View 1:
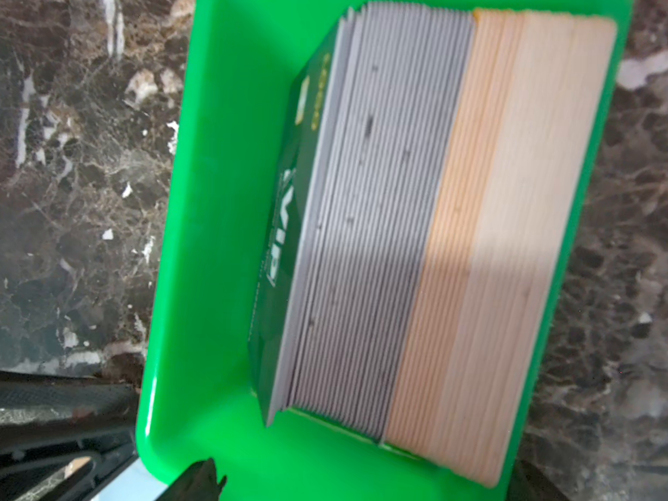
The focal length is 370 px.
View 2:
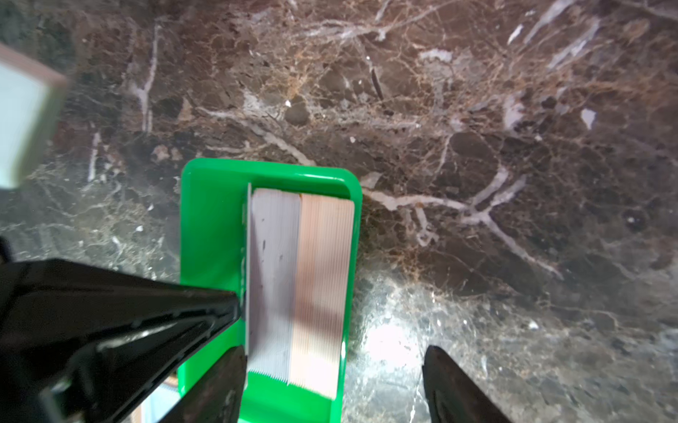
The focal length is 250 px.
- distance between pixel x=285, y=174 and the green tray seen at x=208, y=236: 6 centimeters.
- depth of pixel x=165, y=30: 17 centimeters.
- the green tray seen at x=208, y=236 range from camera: 14 centimeters.
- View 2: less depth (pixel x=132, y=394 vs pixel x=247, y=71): Pixel x=132, y=394.
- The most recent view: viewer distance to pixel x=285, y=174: 11 centimeters.
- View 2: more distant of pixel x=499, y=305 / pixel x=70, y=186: Pixel x=70, y=186.
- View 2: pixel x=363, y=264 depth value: 15 centimeters.
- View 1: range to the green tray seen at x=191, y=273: 10 centimeters.
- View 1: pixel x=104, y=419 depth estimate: 13 centimeters.
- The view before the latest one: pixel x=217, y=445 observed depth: 11 centimeters.
